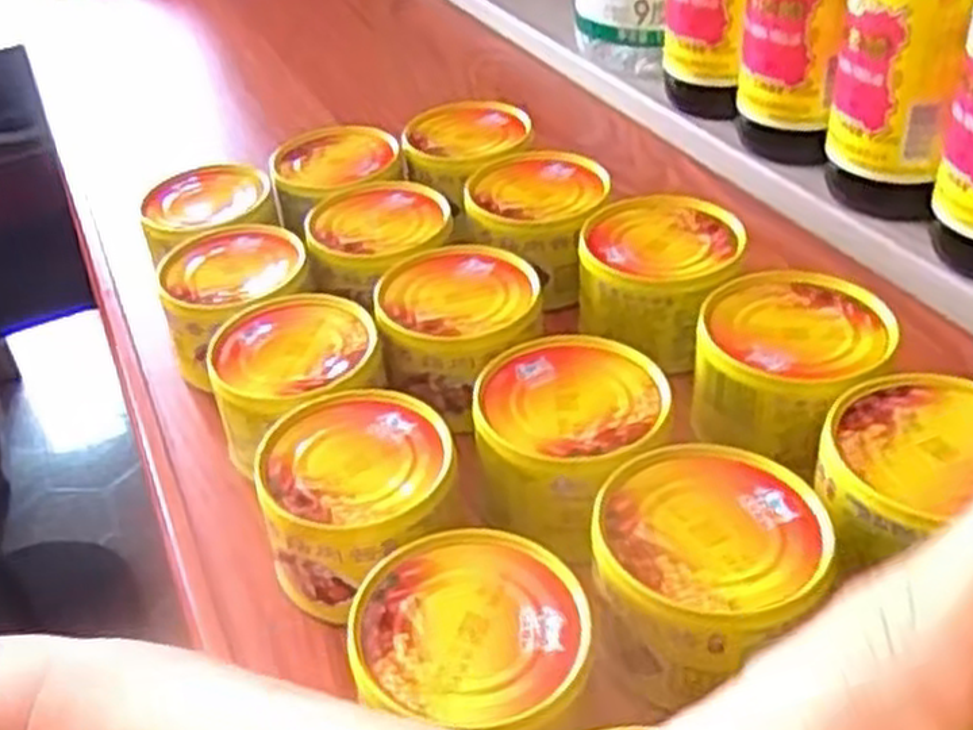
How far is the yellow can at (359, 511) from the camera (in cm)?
36.8
